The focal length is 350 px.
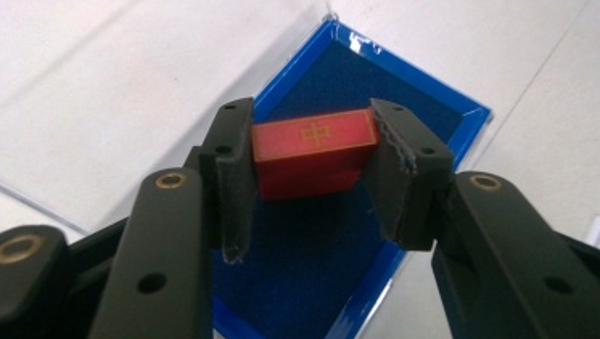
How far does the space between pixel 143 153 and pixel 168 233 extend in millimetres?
103

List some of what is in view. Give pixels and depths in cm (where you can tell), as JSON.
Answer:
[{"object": "small red block", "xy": [311, 148], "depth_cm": 9.8}, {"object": "blue felt-lined box", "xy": [406, 100]}]

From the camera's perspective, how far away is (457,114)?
5.82 inches

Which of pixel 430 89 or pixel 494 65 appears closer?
pixel 430 89

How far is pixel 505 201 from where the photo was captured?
0.073m

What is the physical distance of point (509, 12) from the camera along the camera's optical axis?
0.189 meters

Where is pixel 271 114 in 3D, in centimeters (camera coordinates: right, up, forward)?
(-1.2, 2.3, 14.5)

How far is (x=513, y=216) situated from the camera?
6.9cm

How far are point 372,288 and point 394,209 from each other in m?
0.044

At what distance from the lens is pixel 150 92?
0.162m

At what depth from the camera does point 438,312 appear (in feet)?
0.441

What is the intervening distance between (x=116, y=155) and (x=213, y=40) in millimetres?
74

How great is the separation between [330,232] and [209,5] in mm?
137

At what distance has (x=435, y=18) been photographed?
0.185 meters

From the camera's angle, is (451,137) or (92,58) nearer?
(451,137)

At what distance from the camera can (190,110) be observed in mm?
160

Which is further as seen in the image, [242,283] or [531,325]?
[242,283]

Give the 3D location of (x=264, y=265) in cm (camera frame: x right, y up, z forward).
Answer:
(-1.3, -3.4, 12.4)
